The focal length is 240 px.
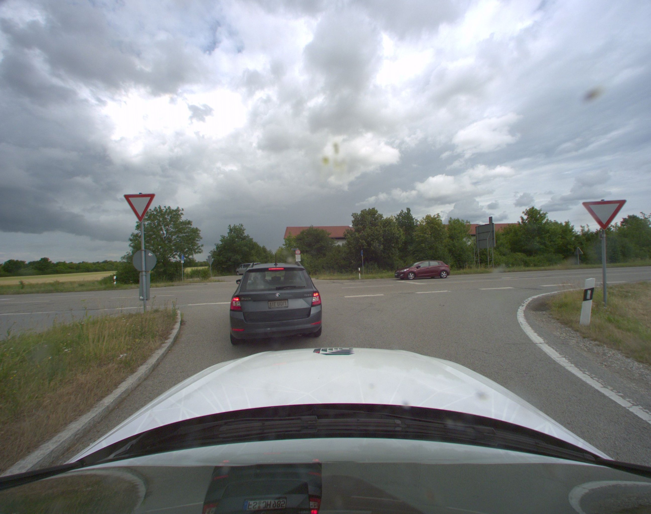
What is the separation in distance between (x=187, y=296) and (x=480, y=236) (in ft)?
89.5

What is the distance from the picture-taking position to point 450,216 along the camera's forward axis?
130 ft

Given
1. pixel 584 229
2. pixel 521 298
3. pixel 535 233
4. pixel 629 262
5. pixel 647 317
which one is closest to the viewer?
pixel 647 317

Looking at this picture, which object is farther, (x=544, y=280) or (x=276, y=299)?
(x=544, y=280)

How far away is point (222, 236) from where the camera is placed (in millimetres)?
44848

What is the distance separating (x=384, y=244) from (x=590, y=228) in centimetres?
3447

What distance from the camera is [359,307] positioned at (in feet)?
24.5

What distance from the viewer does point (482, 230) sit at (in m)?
25.7

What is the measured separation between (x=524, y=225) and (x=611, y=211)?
34.4m

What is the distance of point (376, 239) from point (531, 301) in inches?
846

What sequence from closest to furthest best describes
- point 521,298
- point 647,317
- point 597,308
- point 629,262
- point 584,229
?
point 597,308 < point 647,317 < point 521,298 < point 629,262 < point 584,229

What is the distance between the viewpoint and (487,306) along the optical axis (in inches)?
278

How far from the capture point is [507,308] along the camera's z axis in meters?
6.69

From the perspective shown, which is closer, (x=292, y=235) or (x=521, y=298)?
(x=521, y=298)

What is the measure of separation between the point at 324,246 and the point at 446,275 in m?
20.2

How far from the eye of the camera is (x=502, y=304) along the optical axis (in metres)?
7.21

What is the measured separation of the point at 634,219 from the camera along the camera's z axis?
42.6m

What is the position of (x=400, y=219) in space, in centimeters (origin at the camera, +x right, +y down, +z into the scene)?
(1111, -556, 3846)

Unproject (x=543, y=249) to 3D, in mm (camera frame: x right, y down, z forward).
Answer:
(29369, -872, 33552)

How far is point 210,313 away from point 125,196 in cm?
381

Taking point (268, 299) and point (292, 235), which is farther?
point (292, 235)

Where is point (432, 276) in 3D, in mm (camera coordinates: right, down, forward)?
(7813, 1601, 18629)

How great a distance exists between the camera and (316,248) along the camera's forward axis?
119 ft
